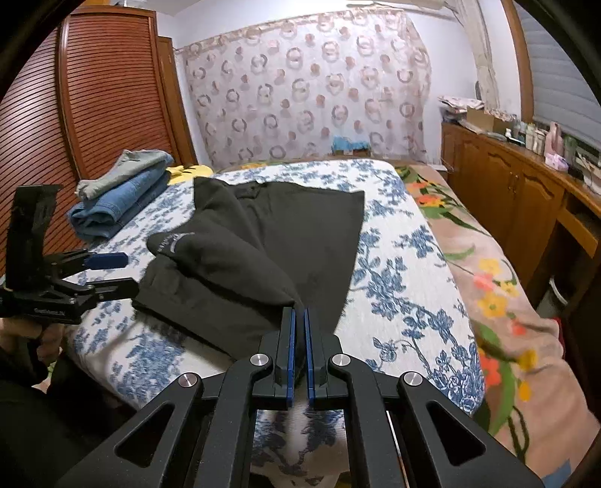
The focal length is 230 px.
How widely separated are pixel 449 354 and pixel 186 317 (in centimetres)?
18.9

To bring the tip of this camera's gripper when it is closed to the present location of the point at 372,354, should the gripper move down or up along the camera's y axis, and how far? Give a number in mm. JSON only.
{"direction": "down", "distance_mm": 22}

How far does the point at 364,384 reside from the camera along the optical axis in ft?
0.214

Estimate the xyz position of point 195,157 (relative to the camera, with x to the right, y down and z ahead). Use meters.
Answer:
(-1.066, -1.047, 2.116)

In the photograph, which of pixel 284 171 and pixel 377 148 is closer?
pixel 284 171

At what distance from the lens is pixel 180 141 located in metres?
1.231

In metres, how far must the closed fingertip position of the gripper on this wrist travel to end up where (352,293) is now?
0.063

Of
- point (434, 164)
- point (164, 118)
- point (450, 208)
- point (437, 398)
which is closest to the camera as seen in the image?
point (437, 398)

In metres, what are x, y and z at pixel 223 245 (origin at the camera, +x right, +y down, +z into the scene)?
(-0.070, -0.013, 0.213)

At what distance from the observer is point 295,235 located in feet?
0.786

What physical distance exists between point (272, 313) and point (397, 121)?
2092mm

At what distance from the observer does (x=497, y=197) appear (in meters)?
1.030

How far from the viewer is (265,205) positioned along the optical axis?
0.940ft

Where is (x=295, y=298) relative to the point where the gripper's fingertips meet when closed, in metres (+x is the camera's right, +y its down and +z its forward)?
(-0.004, -0.006, 0.049)

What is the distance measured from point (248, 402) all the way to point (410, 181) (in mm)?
1175

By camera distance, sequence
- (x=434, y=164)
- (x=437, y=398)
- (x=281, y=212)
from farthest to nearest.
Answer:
(x=434, y=164) → (x=281, y=212) → (x=437, y=398)

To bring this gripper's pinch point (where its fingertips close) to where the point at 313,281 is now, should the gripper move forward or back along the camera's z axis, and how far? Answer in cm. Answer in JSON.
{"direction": "forward", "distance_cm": 6.4}

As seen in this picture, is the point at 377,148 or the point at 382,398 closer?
the point at 382,398

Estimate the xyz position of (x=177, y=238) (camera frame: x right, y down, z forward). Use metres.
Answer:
(-0.131, -0.022, 0.231)

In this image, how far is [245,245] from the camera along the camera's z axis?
0.217m

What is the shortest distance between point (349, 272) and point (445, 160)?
83.39 inches

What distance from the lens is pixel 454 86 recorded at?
1.297 m

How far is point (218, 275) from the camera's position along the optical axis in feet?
0.651

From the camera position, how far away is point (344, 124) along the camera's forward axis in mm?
1780

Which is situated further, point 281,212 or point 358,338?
point 281,212

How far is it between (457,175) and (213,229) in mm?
1967

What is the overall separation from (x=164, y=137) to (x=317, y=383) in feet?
4.855
